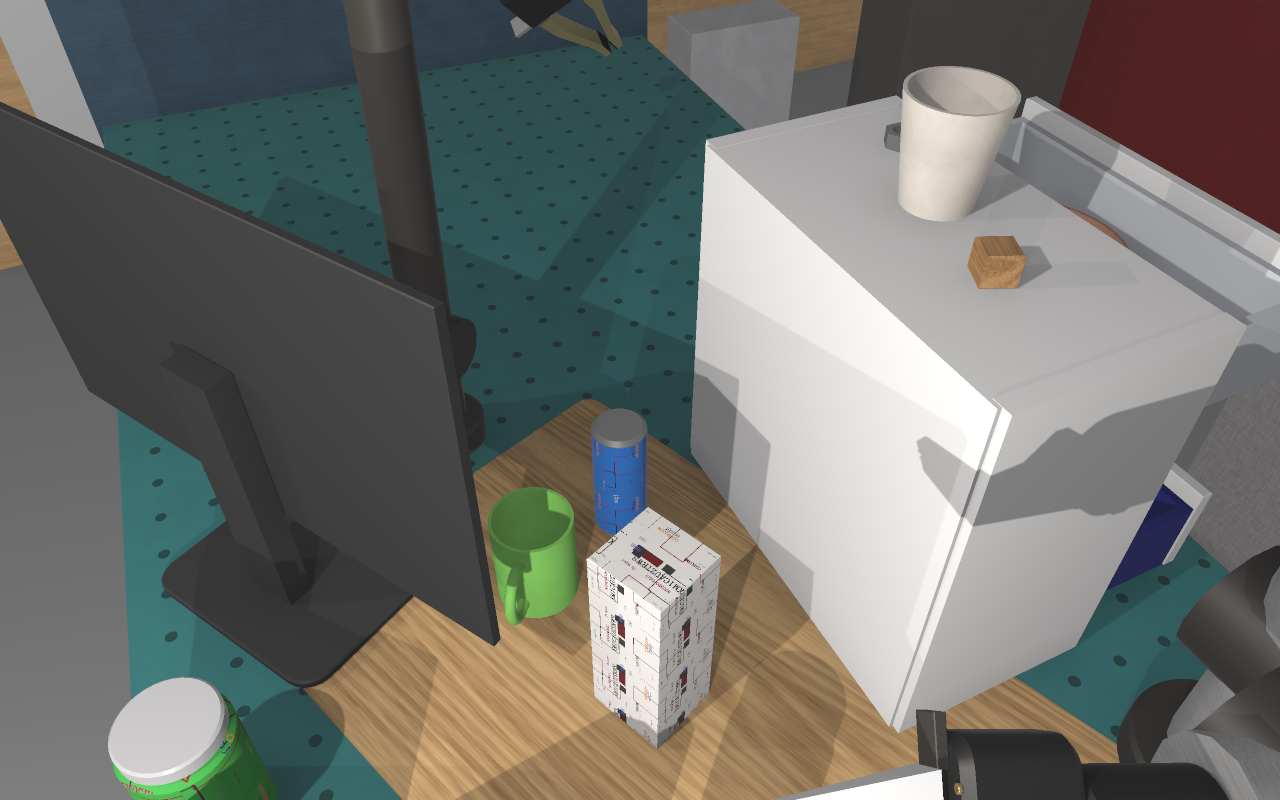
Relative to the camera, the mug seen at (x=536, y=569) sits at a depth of 860 mm.
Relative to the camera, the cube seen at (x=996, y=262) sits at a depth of 651 mm.
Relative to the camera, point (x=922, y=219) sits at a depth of 733 mm.
